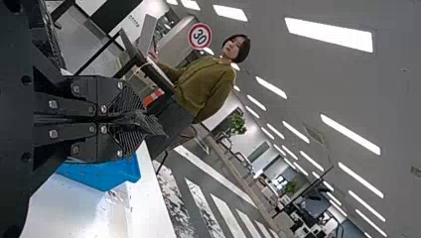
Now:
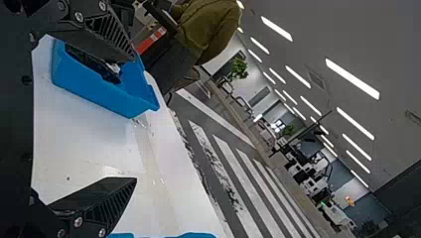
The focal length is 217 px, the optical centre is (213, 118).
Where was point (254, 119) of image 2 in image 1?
[254, 175]
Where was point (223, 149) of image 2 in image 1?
[222, 210]
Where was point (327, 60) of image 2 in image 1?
[322, 116]
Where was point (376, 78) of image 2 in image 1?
[374, 134]
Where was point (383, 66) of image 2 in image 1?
[379, 122]
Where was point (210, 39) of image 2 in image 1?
[206, 99]
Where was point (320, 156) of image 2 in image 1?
[328, 215]
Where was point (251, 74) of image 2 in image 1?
[250, 130]
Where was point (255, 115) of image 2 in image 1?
[255, 171]
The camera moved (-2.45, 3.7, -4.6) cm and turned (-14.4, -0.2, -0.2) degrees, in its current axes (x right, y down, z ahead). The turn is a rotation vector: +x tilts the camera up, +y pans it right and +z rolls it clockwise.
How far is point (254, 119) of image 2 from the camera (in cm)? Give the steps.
Same point in image 1: (254, 175)
Lens distortion: small
Corrected for the turn = (254, 175) rotated by (14.4, 0.2, 0.2) degrees = (253, 119)
Disparity in x = 253 - 254 = -1 px, too small to triangulate
Depth by eye ≈ 667.5 cm
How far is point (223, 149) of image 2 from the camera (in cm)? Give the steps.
Same point in image 1: (222, 210)
Lens distortion: small
Corrected for the turn = (222, 210) rotated by (14.4, 0.2, 0.2) degrees = (222, 151)
Disparity in y = 151 - 149 = 2 px, too small to triangulate
Depth by eye ≈ 400.6 cm
